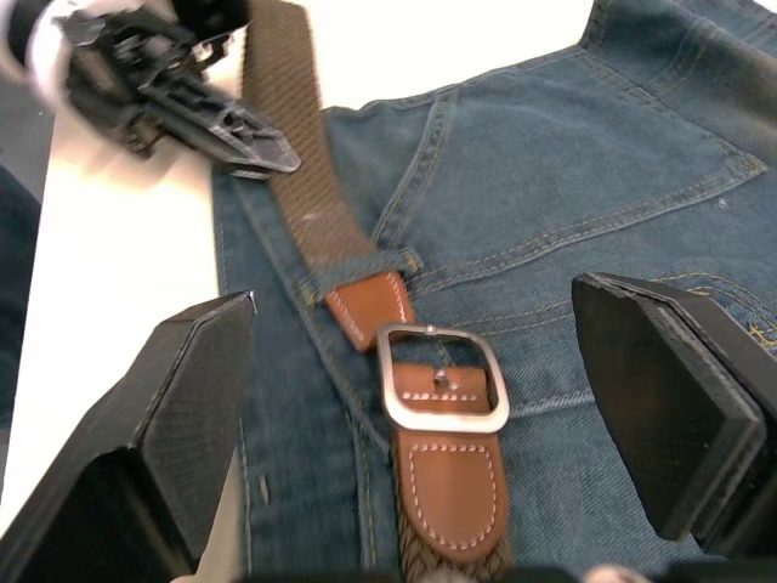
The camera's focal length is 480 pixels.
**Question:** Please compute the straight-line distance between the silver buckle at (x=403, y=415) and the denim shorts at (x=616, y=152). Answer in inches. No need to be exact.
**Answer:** 8 in

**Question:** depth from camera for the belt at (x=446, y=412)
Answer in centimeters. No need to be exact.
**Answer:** 15 cm

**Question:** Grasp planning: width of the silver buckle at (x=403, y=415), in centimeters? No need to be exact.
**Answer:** 4 cm

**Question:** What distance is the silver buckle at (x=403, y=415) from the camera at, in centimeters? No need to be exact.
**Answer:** 15 cm

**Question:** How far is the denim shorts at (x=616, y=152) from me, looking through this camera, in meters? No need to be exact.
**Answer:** 0.27 m

